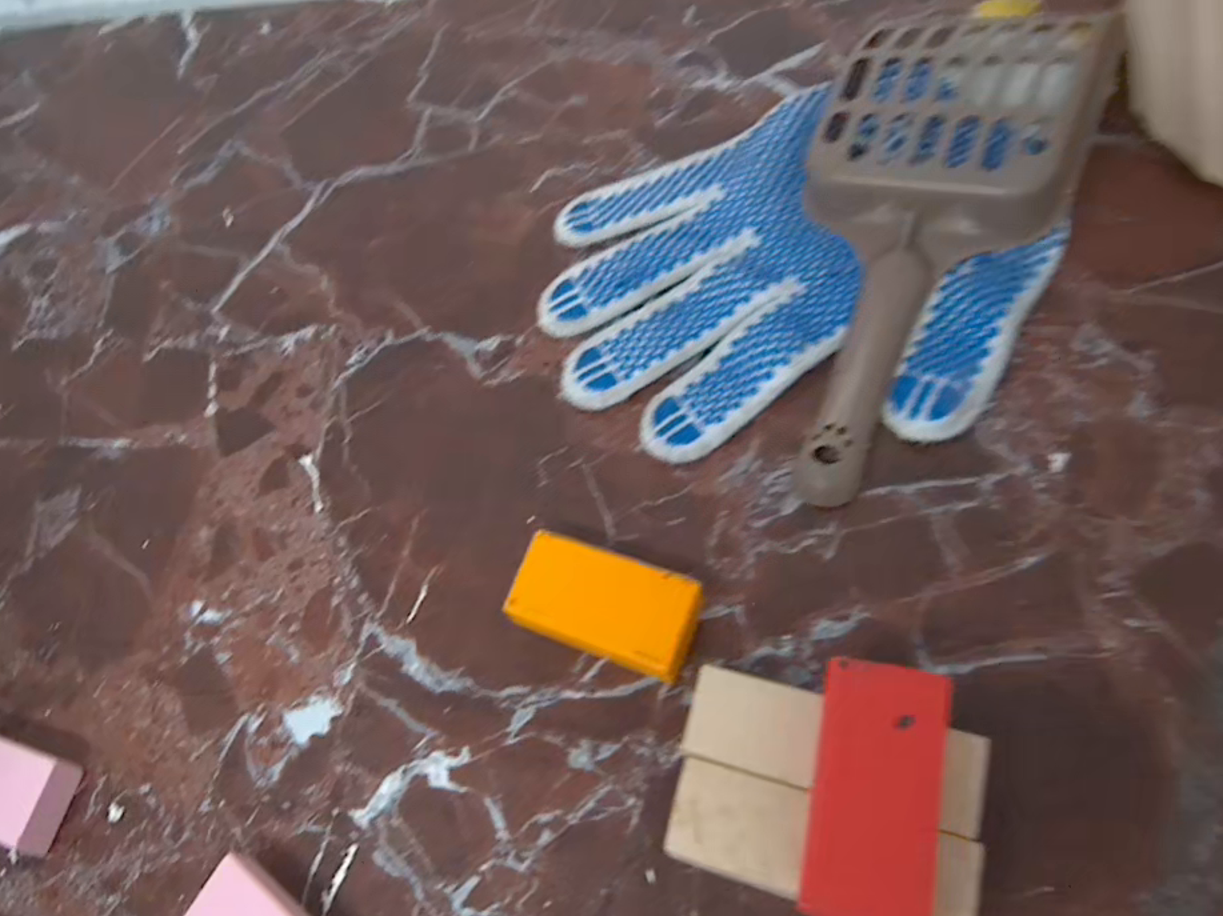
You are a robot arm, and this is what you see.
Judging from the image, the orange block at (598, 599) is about 59 mm long.
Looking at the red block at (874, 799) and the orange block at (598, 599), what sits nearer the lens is the red block.
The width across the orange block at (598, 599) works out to 31 mm.
